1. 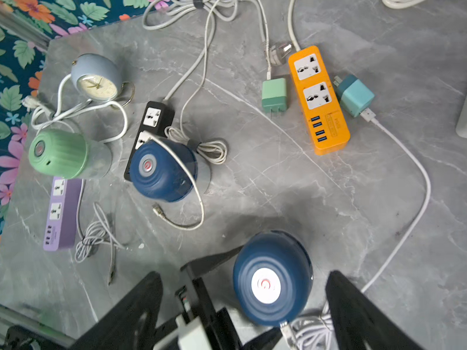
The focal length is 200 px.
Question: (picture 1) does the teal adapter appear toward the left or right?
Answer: right

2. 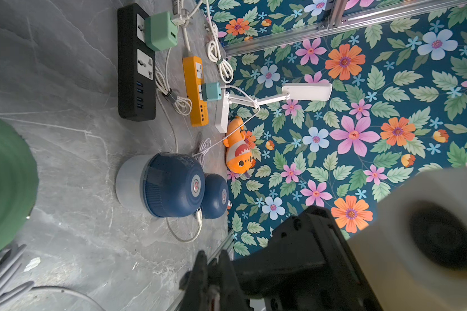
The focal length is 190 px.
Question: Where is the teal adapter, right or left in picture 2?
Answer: left

